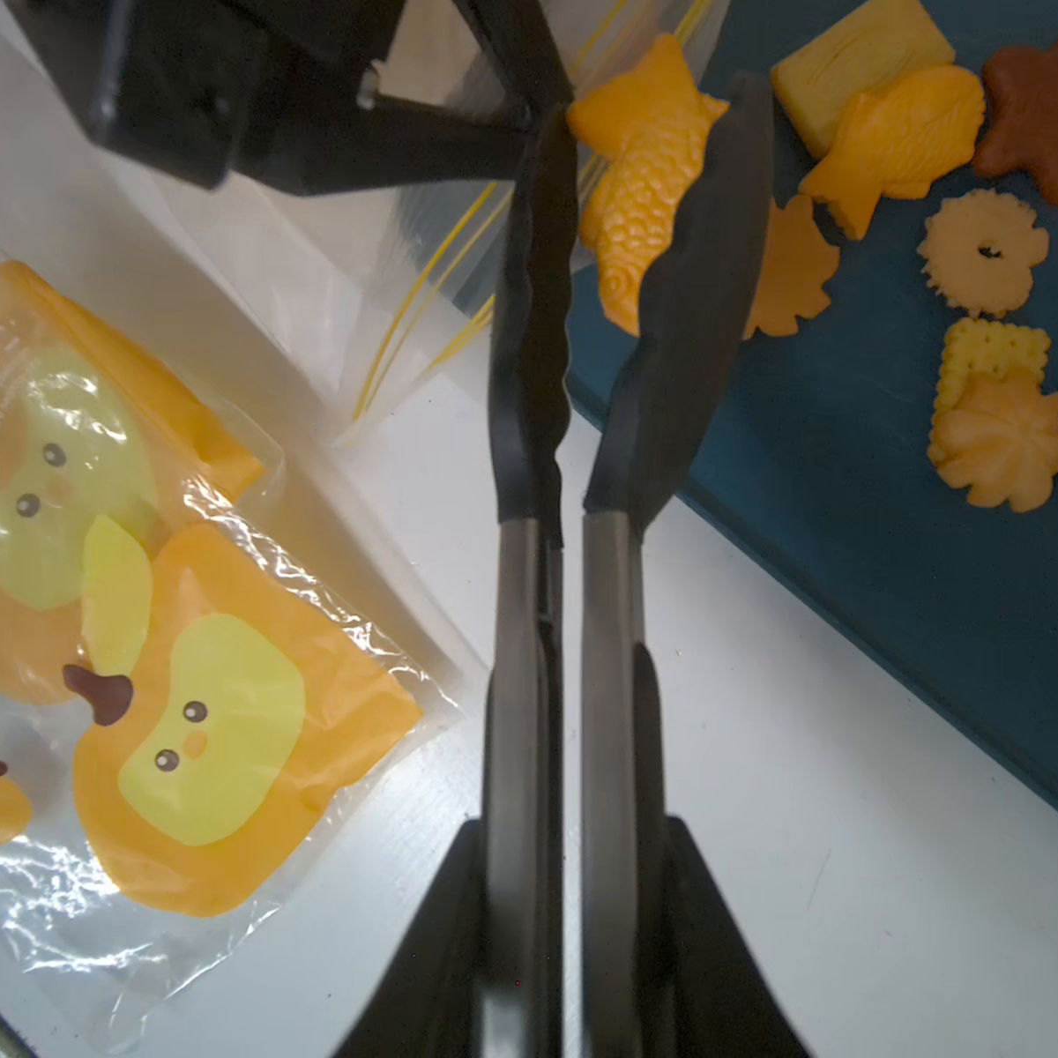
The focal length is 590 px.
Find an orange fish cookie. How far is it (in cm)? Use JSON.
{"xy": [905, 130], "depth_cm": 20.4}
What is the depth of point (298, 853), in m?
0.220
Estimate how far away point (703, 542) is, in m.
0.220
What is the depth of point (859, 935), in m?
0.216
